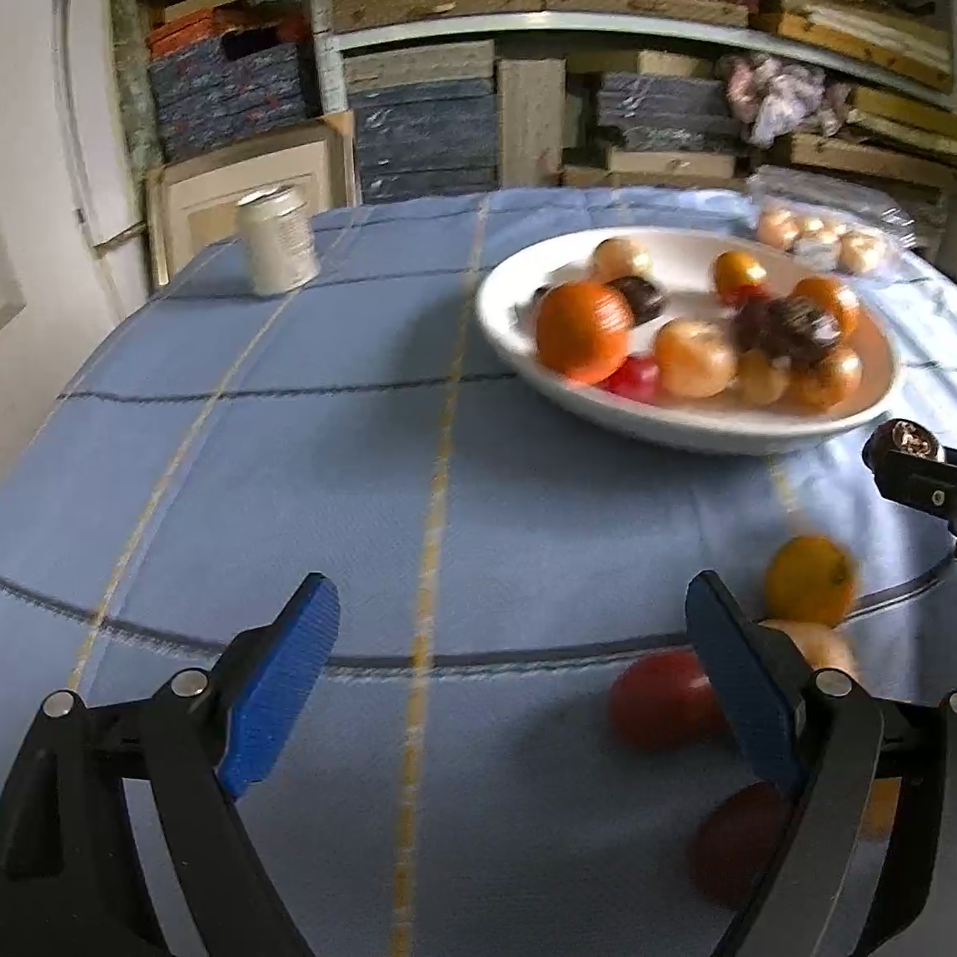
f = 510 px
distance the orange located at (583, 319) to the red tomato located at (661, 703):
15.1cm.
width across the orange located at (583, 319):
4.1cm.
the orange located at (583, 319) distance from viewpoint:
21.1cm.
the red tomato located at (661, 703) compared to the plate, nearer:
The red tomato.
